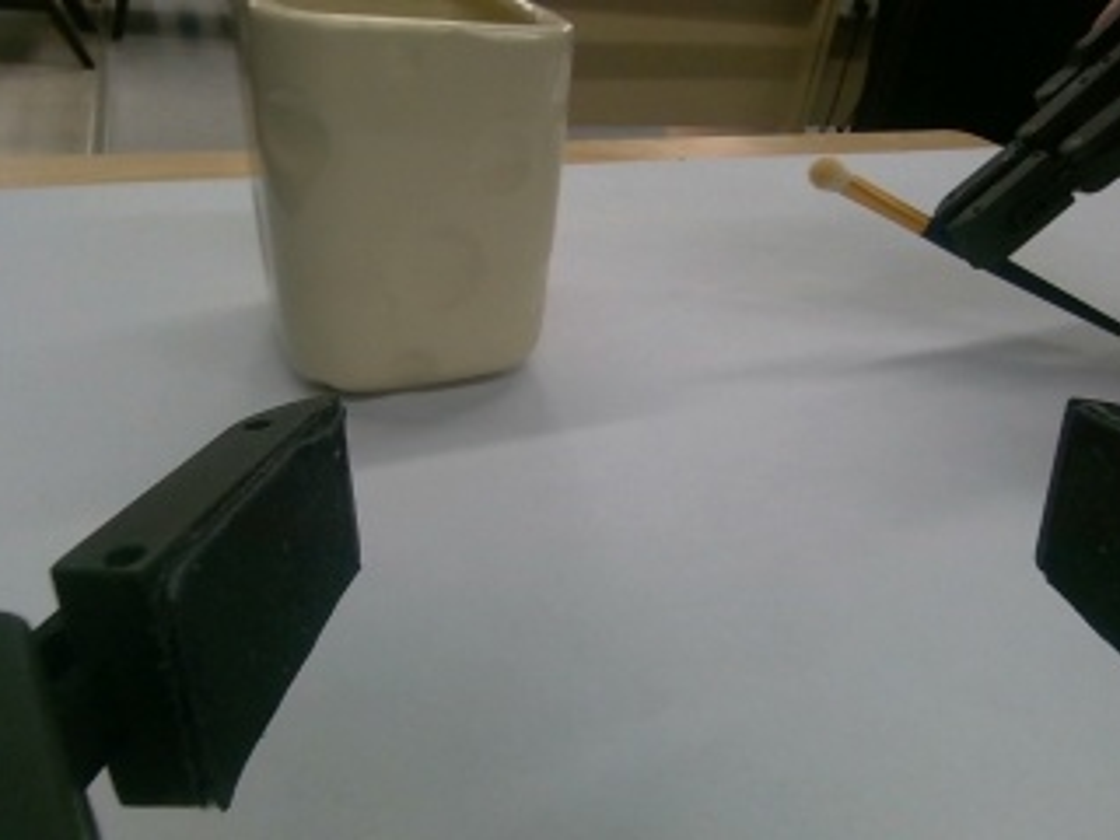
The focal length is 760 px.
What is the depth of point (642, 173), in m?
0.45
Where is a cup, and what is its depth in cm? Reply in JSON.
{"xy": [404, 92], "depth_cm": 18.3}
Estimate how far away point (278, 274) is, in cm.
21.6
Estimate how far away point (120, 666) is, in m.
0.06
